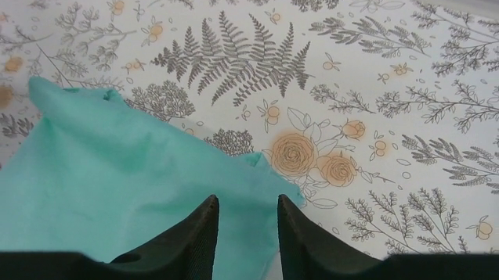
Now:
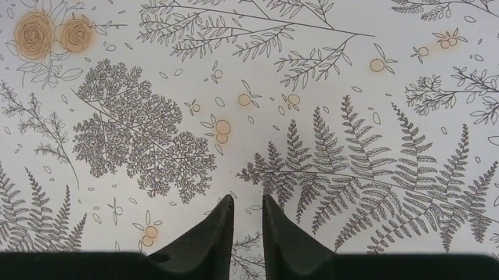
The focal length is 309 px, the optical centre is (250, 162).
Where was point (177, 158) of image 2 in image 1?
out of view
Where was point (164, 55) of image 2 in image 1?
hidden
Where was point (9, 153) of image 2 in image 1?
out of view
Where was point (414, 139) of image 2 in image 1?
out of view
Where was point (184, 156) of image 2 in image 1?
out of view
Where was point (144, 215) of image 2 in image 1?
out of view
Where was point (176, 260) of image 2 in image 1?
on the gripper
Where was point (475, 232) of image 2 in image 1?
out of view
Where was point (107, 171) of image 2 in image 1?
out of view
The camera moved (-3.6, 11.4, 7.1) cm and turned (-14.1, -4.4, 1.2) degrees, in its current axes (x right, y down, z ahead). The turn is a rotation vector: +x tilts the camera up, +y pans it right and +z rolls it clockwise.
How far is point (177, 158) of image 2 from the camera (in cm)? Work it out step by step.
Match in image 1: out of view, so can't triangulate
Depth ≈ 22.4 cm
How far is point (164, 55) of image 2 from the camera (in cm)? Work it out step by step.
Match in image 1: hidden, so can't triangulate
Depth ≈ 22.4 cm
